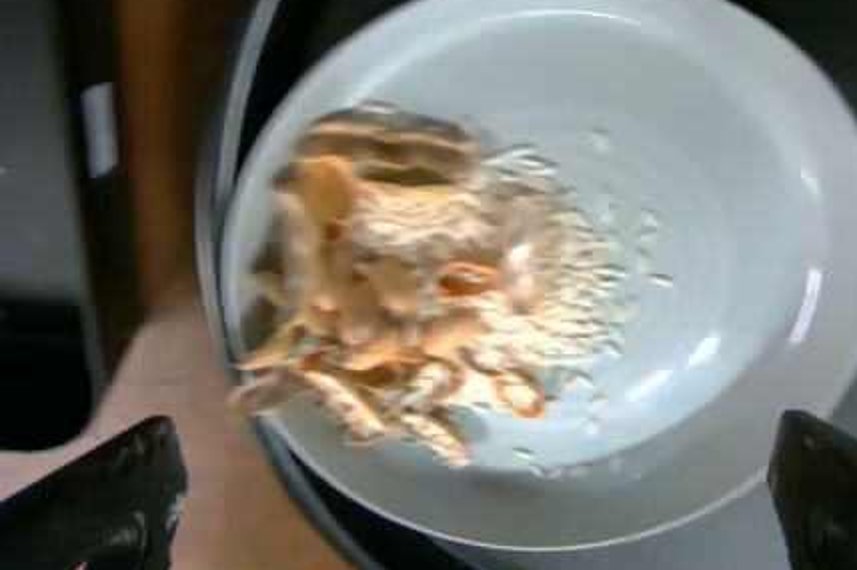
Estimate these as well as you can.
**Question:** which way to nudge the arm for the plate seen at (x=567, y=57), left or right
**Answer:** right

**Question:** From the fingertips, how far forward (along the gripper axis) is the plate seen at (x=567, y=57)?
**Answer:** 106 millimeters

